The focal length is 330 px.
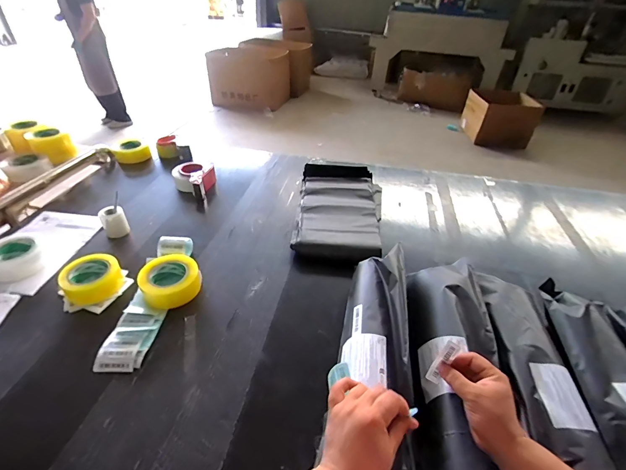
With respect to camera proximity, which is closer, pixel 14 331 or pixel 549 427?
pixel 549 427

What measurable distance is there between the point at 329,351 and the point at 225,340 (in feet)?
0.694

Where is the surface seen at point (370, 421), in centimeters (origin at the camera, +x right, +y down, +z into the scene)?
(6.4, 20.6, 36.7)

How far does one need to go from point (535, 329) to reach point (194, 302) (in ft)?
2.229

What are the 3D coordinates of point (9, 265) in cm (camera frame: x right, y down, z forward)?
(-71.5, 7.1, 78.3)

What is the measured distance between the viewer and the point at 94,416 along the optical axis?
1.798 ft

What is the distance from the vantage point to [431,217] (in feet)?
3.572

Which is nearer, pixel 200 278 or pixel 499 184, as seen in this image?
pixel 200 278

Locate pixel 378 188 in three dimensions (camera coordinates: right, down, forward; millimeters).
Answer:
(233, -165, 1181)

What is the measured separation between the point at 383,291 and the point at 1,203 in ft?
3.539

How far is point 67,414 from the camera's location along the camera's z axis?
54.3 cm

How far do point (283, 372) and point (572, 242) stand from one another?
97.1cm

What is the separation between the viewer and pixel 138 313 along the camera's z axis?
27.87 inches

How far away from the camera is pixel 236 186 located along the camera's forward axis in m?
1.198

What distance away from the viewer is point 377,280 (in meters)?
0.703

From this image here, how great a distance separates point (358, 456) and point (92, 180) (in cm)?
124.8

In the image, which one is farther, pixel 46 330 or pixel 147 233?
pixel 147 233

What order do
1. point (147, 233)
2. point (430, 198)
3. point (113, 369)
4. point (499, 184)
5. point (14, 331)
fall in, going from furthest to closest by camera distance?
1. point (499, 184)
2. point (430, 198)
3. point (147, 233)
4. point (14, 331)
5. point (113, 369)

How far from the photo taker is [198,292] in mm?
743

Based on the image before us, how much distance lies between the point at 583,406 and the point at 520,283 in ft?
1.244

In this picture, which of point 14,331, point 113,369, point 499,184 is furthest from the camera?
point 499,184

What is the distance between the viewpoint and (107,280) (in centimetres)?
75.7

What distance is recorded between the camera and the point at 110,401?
56.8 cm
